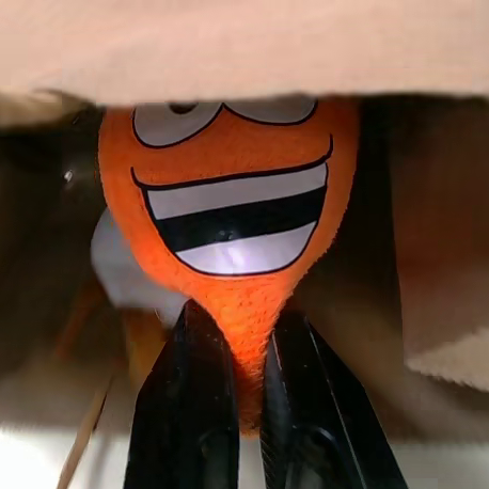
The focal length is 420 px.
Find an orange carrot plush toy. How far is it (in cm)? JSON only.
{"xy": [227, 192], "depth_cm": 8.1}
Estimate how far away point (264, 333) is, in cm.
7.9
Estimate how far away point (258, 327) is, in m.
0.08
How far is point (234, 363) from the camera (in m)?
0.08
